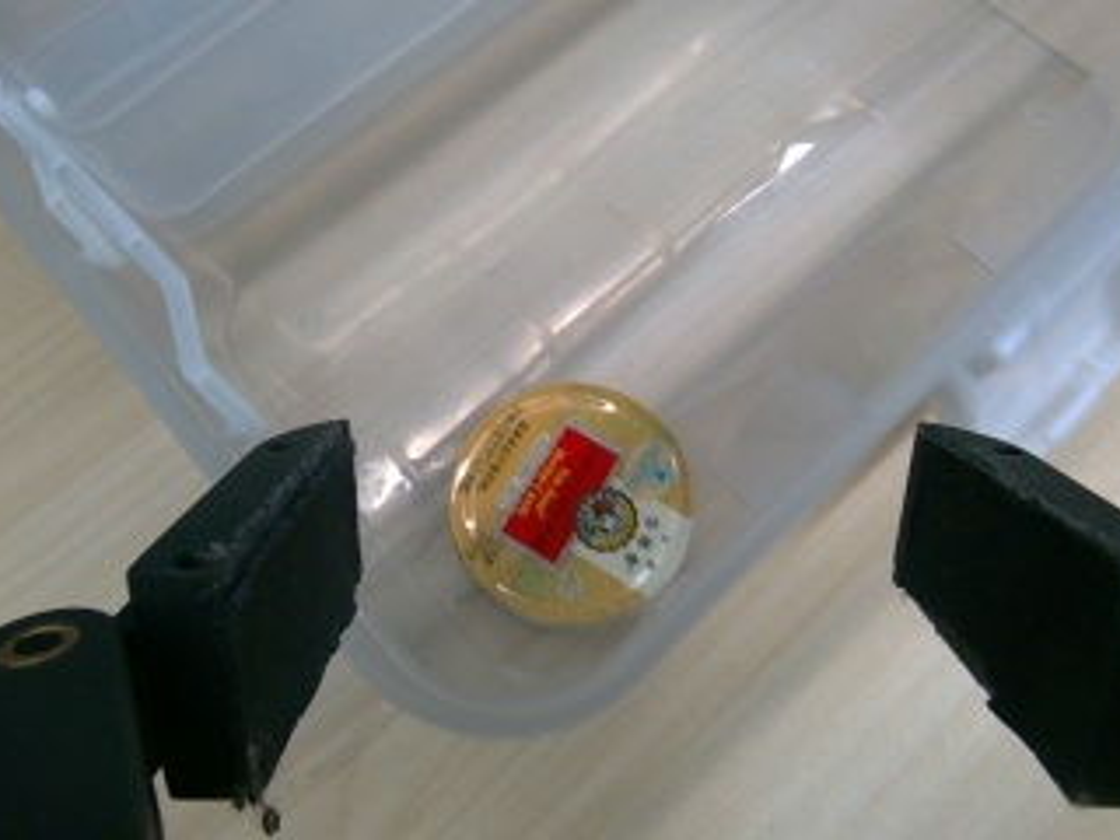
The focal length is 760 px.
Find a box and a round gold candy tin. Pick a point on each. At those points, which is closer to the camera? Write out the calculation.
Box: at (782, 215), depth ≈ 27.0 cm
Round gold candy tin: at (572, 491), depth ≈ 21.6 cm
Comparison: 21.6 < 27.0
Closer to the camera: round gold candy tin
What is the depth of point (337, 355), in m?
0.258
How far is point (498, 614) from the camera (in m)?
0.232
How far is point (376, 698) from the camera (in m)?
0.226
